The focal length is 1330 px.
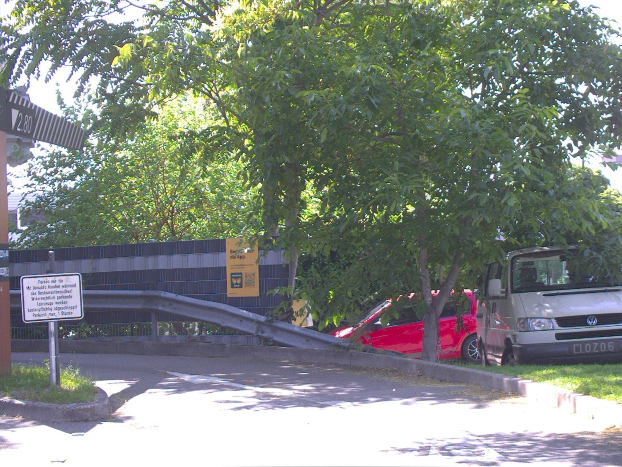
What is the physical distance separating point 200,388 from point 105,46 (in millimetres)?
7548

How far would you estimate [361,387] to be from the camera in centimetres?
1440

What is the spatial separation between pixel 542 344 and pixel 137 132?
27.4 feet

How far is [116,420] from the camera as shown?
12344mm

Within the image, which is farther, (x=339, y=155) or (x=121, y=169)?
(x=121, y=169)

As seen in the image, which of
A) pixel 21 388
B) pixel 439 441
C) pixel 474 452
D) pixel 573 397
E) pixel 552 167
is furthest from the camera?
pixel 552 167

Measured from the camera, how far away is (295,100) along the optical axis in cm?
1616

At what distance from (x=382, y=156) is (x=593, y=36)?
333 cm

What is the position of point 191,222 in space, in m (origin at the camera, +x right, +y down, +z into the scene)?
(-2.34, -0.21, 26.14)

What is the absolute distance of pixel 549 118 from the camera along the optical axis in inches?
610

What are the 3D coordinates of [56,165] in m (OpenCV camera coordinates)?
(-5.03, -1.34, 26.45)

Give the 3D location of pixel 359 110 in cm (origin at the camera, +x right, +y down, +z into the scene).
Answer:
(56, -142, 1548)

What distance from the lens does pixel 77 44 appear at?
772 inches

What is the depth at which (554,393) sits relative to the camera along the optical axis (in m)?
12.0

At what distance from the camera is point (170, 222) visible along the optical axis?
26.6m

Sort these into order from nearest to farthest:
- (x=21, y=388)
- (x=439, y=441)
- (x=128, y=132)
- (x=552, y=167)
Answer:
(x=439, y=441), (x=21, y=388), (x=552, y=167), (x=128, y=132)

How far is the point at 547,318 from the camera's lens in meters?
16.2

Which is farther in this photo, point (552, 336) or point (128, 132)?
point (128, 132)

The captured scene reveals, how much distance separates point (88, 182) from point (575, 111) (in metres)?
11.9

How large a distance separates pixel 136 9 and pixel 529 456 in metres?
15.2

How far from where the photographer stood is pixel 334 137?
1796 centimetres

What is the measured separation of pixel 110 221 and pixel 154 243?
2.94ft

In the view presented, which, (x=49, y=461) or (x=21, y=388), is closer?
(x=49, y=461)
